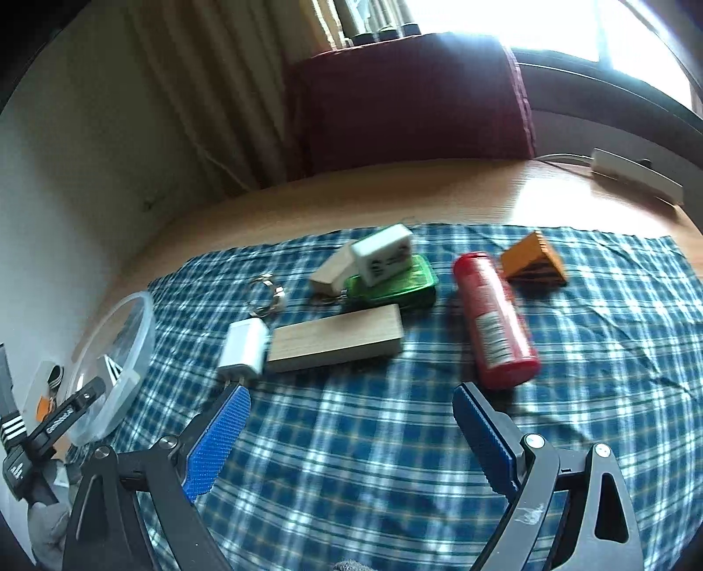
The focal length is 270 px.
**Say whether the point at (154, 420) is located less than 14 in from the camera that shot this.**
Yes.

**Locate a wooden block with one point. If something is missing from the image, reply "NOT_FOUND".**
(333, 272)

